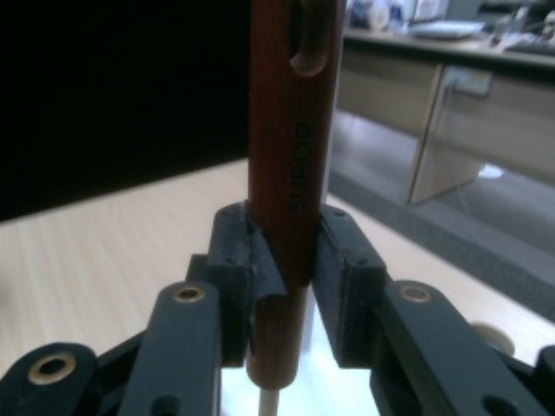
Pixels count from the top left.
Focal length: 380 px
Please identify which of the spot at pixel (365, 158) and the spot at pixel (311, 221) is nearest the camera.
the spot at pixel (311, 221)
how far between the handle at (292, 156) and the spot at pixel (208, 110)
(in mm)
1340 mm
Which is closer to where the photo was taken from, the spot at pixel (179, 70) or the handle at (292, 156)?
the handle at (292, 156)
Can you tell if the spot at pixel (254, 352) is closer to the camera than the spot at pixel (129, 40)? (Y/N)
Y
